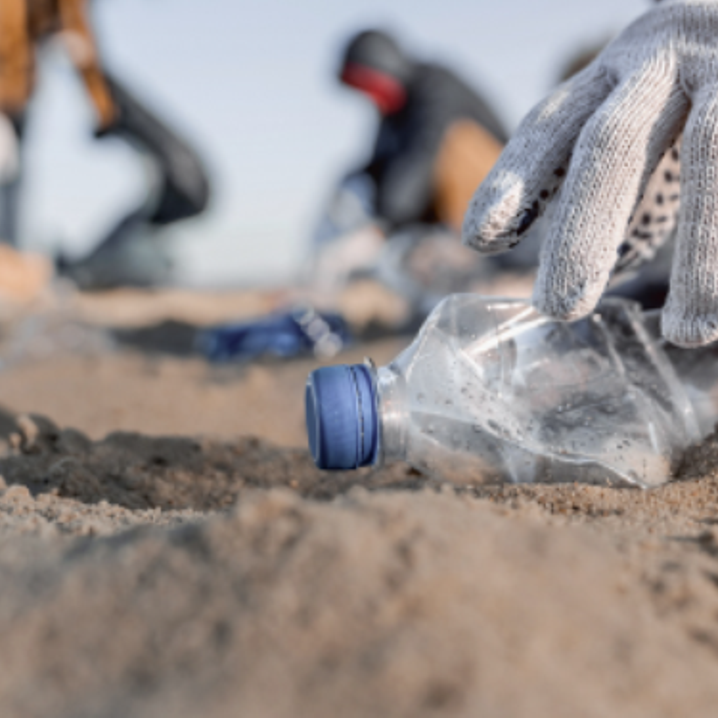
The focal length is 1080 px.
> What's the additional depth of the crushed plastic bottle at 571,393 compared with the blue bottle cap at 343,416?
Around 6.8 centimetres.
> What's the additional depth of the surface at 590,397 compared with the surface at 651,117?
Around 6.1 centimetres.
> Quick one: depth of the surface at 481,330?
Around 38.4 centimetres.
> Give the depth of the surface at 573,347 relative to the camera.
Around 38.7 centimetres.
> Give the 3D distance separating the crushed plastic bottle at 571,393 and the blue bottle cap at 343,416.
Around 9.8 centimetres.
